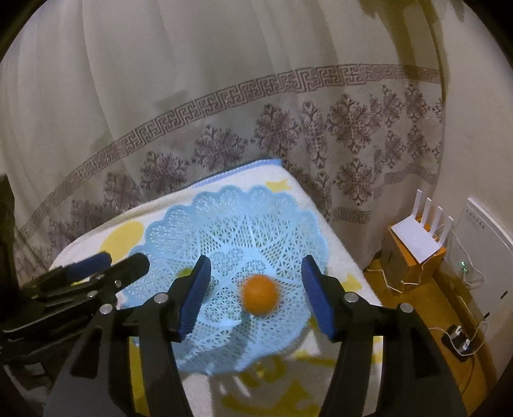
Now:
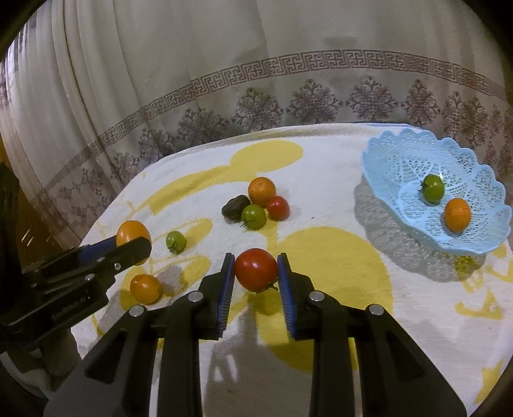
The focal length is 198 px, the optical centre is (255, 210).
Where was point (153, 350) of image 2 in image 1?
on the gripper
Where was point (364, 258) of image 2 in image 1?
hidden
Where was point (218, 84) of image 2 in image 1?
[84, 177]
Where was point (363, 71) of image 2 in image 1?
[199, 123]
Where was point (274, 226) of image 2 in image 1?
hidden
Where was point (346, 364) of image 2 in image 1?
on the gripper
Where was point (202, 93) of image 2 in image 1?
[75, 188]
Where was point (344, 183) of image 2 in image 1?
hidden
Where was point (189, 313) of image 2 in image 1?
on the gripper
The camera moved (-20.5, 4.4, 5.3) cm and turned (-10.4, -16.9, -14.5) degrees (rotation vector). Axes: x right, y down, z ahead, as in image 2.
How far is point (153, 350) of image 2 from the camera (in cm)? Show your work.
Same point in image 1: it moves with the camera, so can't triangulate
Estimated depth ≈ 5.6 cm
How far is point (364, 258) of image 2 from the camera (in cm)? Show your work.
Same point in image 1: hidden, so can't triangulate
Estimated depth ≈ 16.7 cm
